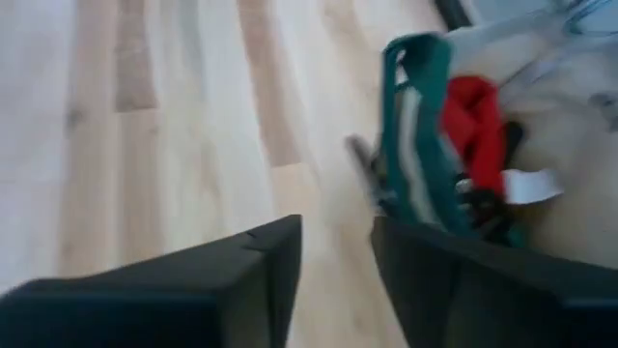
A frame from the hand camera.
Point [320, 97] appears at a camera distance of 312 mm.
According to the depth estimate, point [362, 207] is 271 mm from the camera.
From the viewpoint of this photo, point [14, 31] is 323 mm away.
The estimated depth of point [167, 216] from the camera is 260 mm.
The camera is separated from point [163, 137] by 286 mm.
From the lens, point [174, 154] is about 281 mm away.
